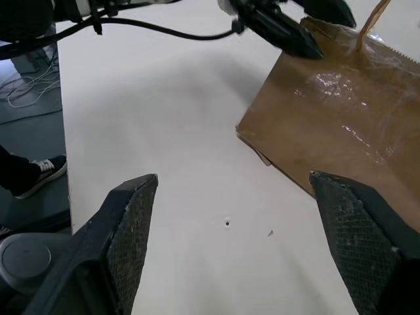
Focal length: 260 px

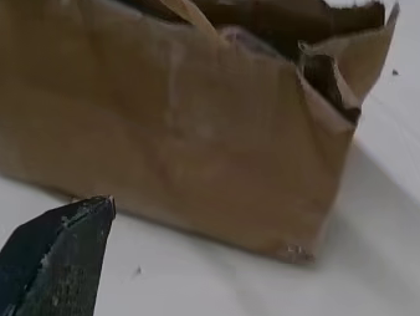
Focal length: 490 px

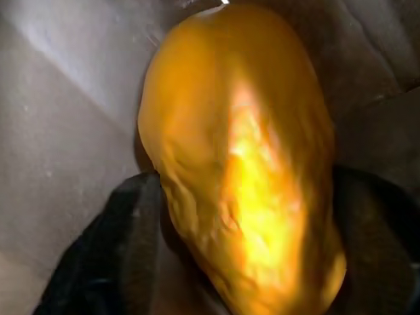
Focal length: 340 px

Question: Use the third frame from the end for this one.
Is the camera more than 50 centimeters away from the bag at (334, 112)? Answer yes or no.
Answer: No.

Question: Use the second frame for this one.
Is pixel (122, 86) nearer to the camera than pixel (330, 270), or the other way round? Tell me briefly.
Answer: Looks like pixel (122, 86).

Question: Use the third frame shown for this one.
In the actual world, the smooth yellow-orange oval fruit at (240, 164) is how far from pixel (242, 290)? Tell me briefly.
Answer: Around 3.2 centimeters, point to point.

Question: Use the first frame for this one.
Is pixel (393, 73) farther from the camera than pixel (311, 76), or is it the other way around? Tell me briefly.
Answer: Probably pixel (311, 76).

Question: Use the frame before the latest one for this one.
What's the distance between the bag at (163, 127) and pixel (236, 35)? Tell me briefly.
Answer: Looks like 5.8 centimeters.

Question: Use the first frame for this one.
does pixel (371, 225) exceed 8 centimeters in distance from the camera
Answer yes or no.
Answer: No.

